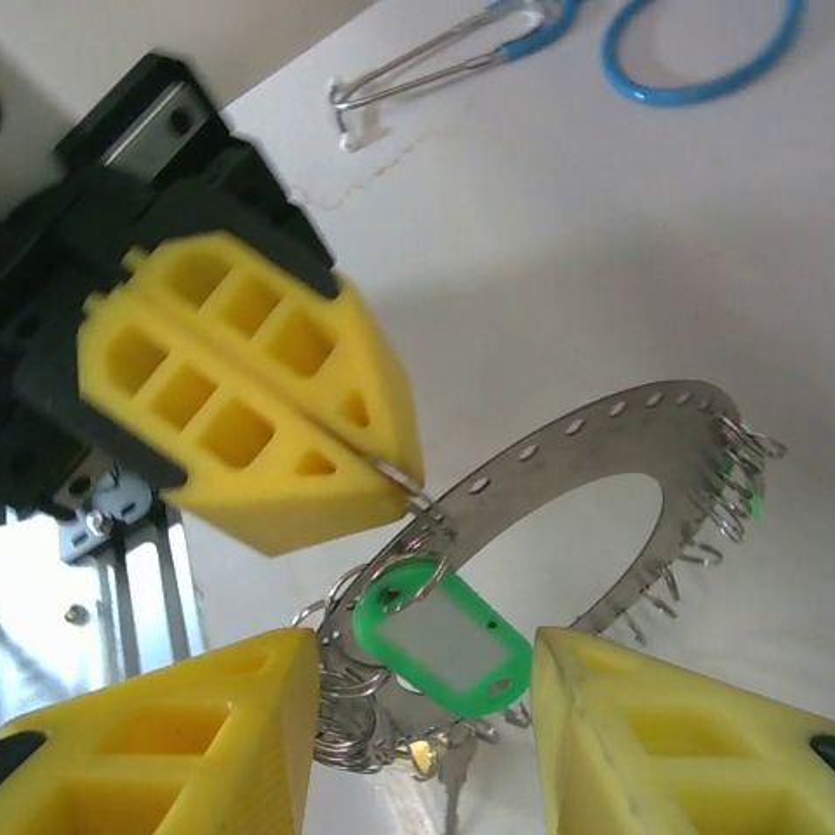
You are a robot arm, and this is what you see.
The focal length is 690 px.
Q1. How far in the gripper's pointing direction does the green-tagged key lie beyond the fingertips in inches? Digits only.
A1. 1.1

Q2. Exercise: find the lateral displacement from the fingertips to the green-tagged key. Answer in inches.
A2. 0.4 right

